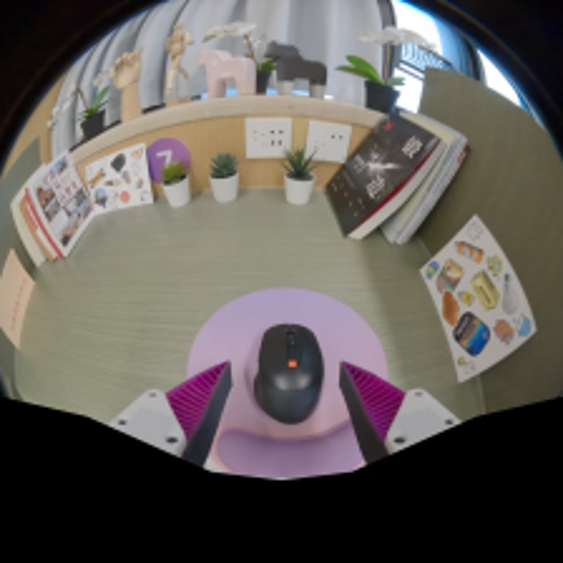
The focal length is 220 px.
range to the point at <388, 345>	252 mm
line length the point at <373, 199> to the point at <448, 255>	158 mm
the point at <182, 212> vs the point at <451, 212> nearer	the point at <451, 212>
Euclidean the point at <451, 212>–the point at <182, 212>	516 mm
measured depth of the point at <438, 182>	262 mm
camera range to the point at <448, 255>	279 mm
